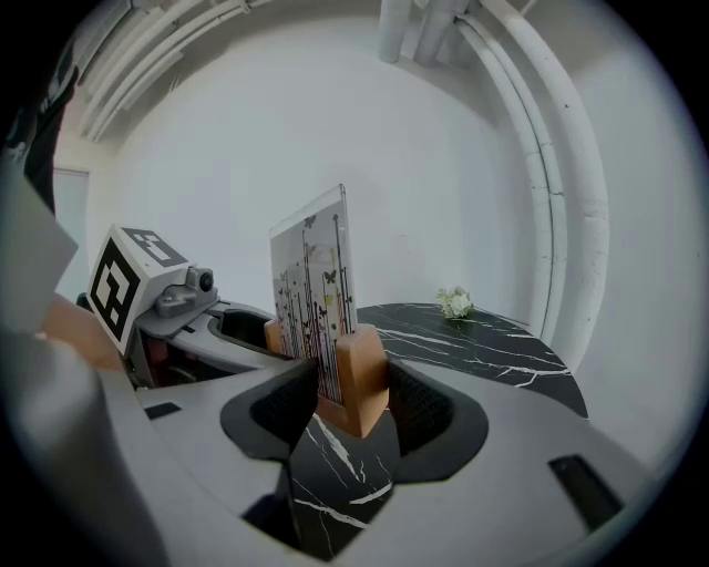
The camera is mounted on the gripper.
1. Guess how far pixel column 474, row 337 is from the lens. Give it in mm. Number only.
372
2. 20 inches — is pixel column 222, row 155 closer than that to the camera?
no
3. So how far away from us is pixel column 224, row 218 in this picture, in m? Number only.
0.667
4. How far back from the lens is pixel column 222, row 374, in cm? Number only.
7.9
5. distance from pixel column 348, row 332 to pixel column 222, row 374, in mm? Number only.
85
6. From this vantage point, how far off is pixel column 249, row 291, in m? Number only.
0.730
